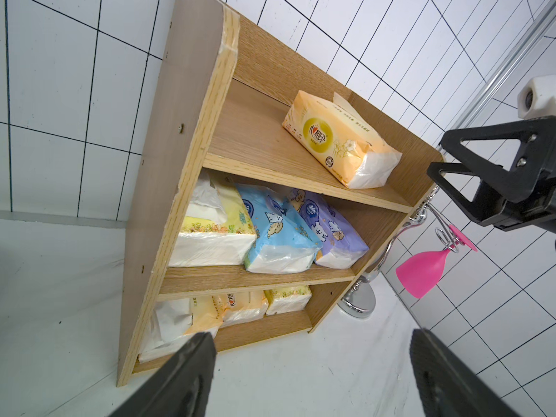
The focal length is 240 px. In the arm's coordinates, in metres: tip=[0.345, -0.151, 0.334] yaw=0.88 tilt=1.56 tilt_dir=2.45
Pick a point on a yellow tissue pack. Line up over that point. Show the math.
Yellow tissue pack: pixel (328, 127)
Spot straight below the gripper: below the picture
Error right in the picture ≈ 0.004 m
Error up in the picture ≈ 0.215 m
Picture right, in the arm's axes = (cos(yaw), sin(yaw)) = (cos(0.88), sin(0.88)) = (0.637, 0.771)
Picture up, in the arm's axes = (-sin(yaw), cos(yaw)) = (-0.771, 0.637)
Move = error right × picture right + error up × picture up = 0.004 × (0.637, 0.771) + 0.215 × (-0.771, 0.637) = (-0.163, 0.140) m
Target = tip + move = (0.345, -0.151) + (-0.163, 0.140) = (0.182, -0.011) m
Length of the move = √((-0.163)² + 0.140²) = 0.215 m
Lined up already (within 0.02 m)? 0.215 ≥ 0.02, so no
